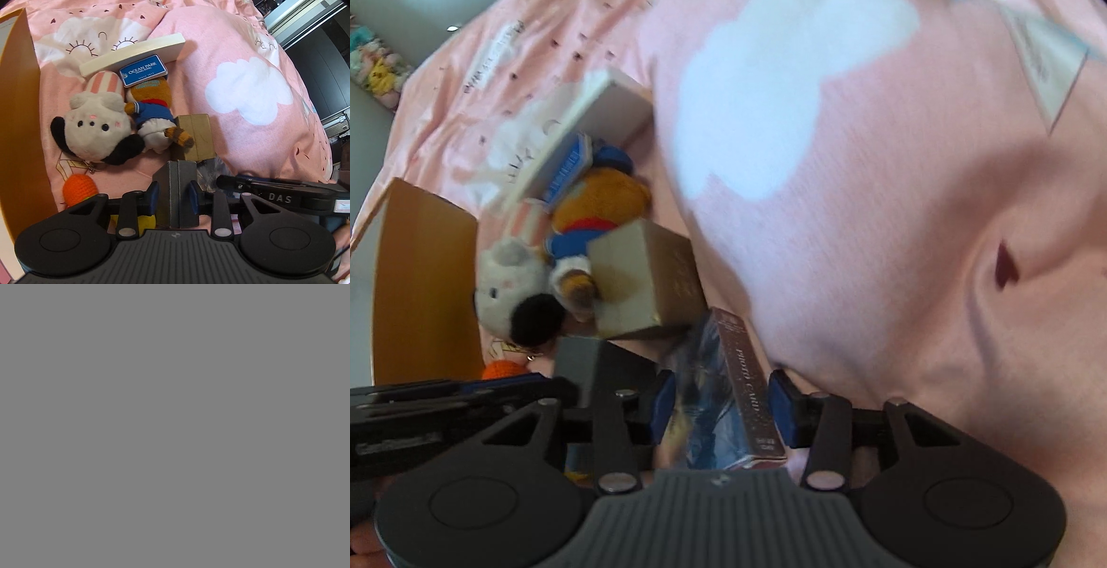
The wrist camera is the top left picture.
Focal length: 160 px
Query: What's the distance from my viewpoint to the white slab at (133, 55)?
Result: 18.6 centimetres
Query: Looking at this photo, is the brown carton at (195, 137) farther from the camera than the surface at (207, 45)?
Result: nope
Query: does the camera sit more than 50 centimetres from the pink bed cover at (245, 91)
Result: nope
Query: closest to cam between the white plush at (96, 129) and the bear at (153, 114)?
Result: the white plush
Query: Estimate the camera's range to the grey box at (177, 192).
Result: 13.6 centimetres
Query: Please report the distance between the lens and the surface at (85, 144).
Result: 14.2 centimetres
